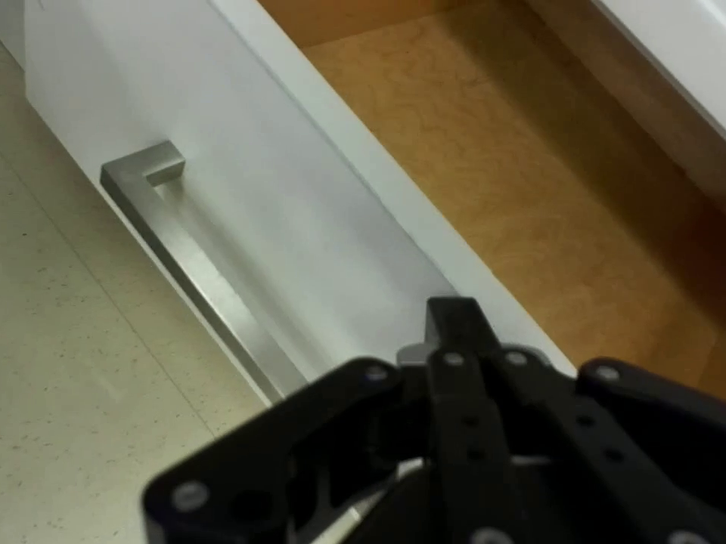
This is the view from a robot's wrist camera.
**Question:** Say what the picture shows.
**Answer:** The picture shows a black robotic gripper at the front of an open white drawer with a wooden interior, above a light speckled floor.

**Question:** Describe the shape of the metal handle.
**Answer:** A straight bar with squared corners

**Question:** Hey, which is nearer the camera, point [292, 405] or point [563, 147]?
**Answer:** Point [292, 405]

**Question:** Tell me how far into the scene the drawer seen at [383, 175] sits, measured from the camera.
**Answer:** 18.1 cm

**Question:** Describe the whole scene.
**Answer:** A white-fronted drawer with a brushed metal handle is pulled open, showing a wooden interior with nothing visible inside. A black gripper reaches in from the bottom of the view, near the top edge of the drawer front. A pale, speckled floor is visible on the left.

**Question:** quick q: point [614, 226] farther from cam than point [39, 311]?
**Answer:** Nope

